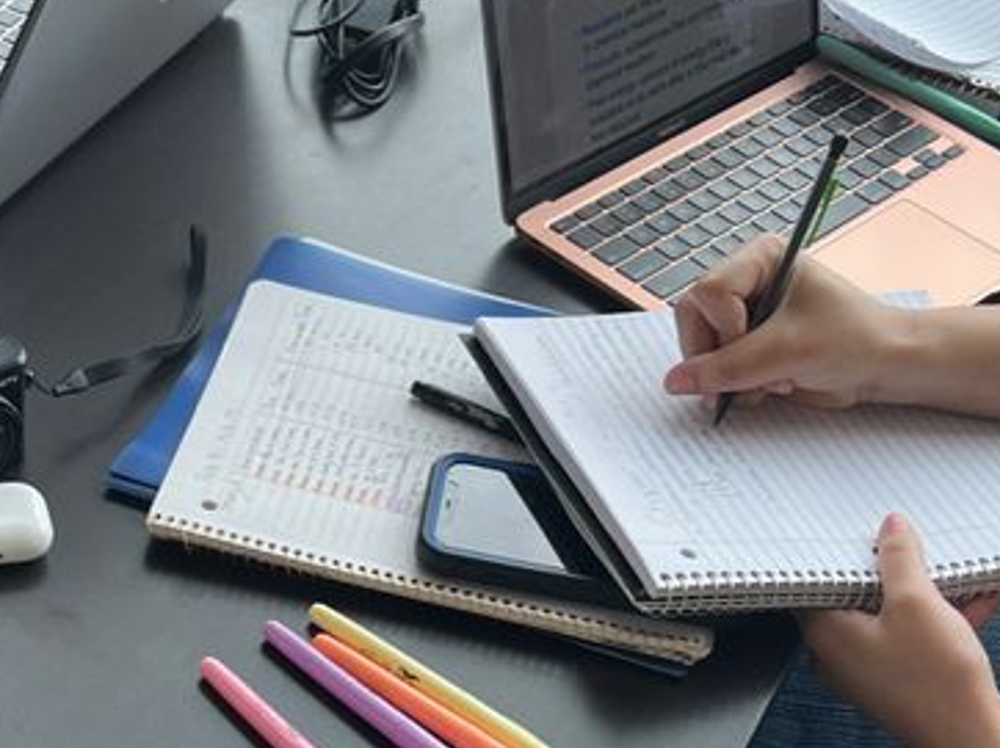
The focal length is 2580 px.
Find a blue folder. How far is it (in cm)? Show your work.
Position in the image: (313, 280)
Edge pixels: (103, 484), (506, 296)
Size in pixels = √((506 - 103)² + (484 - 296)²) = 445 px
Real size ≈ 18.4 cm
Depth = focal length × real size / size in pixels = 2580 × 18.4 / 445 = 106.7 cm
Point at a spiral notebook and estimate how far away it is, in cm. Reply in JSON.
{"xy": [780, 478], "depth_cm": 98.8}
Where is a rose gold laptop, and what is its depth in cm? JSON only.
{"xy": [708, 42], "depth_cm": 117.3}
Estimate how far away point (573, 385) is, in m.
1.006
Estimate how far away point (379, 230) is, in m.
1.115
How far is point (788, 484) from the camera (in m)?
0.986
